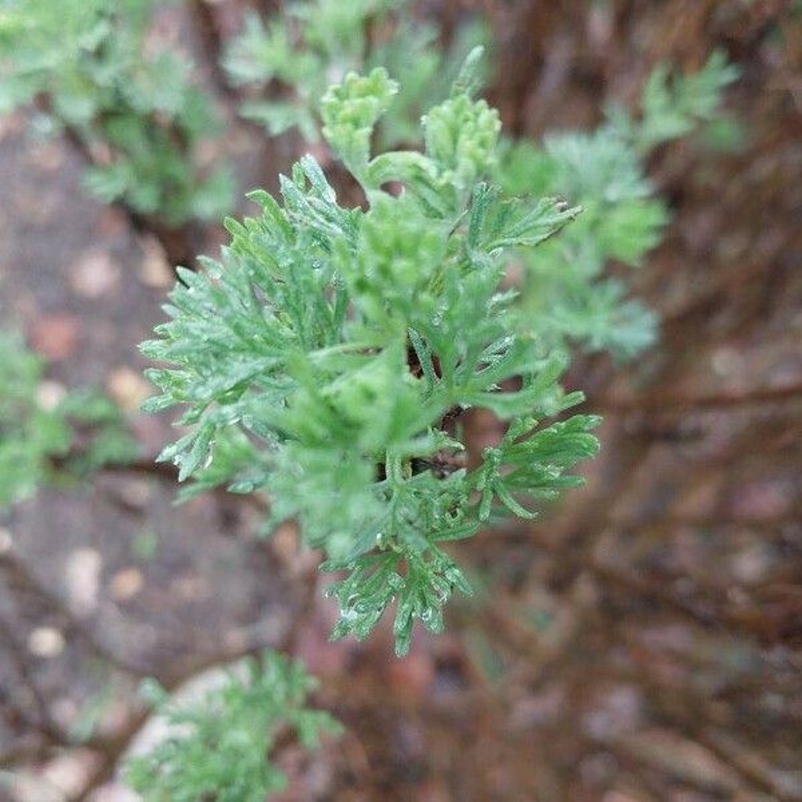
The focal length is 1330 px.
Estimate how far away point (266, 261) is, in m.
0.21
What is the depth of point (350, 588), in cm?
21.7
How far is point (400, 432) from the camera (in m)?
0.20
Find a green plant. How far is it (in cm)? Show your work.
Pixel: (373, 357)
Edges: (362, 635), (384, 74)
Span in the image = sqrt((384 - 362)^2 + (635 - 74)^2) = 561 px
Physical span ≈ 9.0 cm
Distance from the camera = focal length * physical span / span in the image = 1330 * 9.0 / 561 = 21.3 cm
